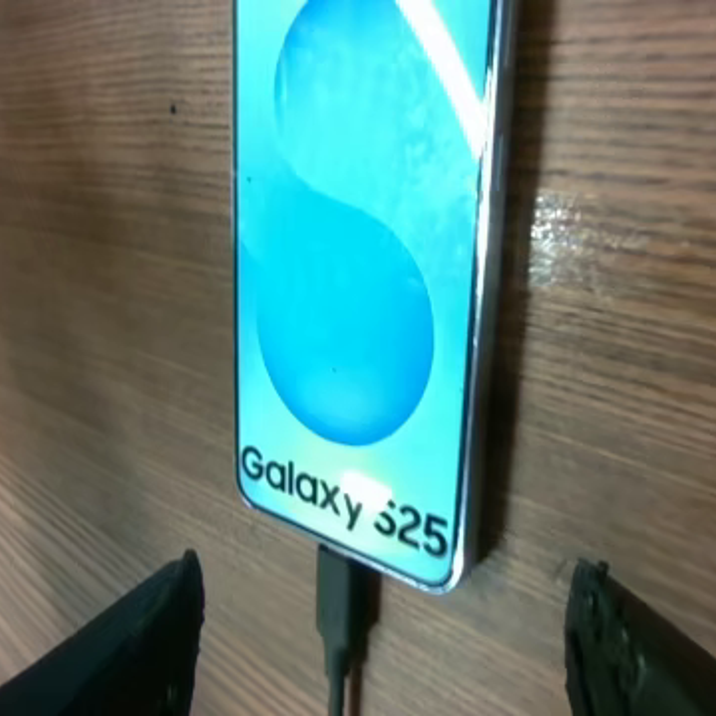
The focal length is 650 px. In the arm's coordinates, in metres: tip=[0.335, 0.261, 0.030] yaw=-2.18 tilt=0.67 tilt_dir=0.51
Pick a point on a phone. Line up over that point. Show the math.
Phone: pixel (372, 78)
Going straight down, the gripper lands at: (508, 504)
Error right in the picture ≈ -0.026 m
Error up in the picture ≈ 0.083 m
Picture right, in the arm's axes = (cos(yaw), sin(yaw)) = (cos(-2.18), sin(-2.18)) = (-0.572, -0.820)
Picture up, in the arm's axes = (-sin(yaw), cos(yaw)) = (0.820, -0.572)
Move = error right × picture right + error up × picture up = -0.026 × (-0.572, -0.820) + 0.083 × (0.820, -0.572) = (0.083, -0.026) m
Goal = tip + move = (0.335, 0.261) + (0.083, -0.026) = (0.418, 0.235) m
Distance to move = √(0.083² + (-0.026)²) = 0.087 m
Lined up before moving (within 0.02 m)? 0.087 ≥ 0.02, so no
